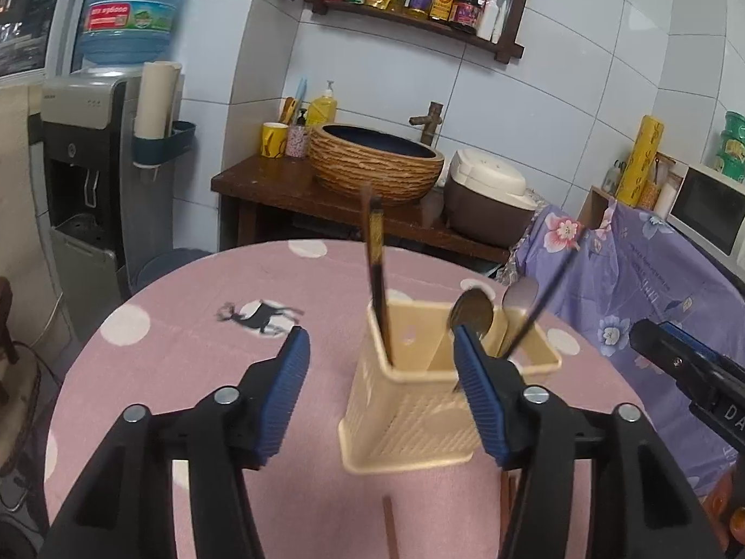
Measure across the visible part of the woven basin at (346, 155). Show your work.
True span ≈ 34.2 cm
Opposite edges: (309, 150), (436, 179)
Span in the image = √((436 − 309)² + (179 − 150)²) = 130 px
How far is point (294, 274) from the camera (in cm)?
49.3
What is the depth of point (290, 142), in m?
1.022
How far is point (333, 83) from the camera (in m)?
1.061
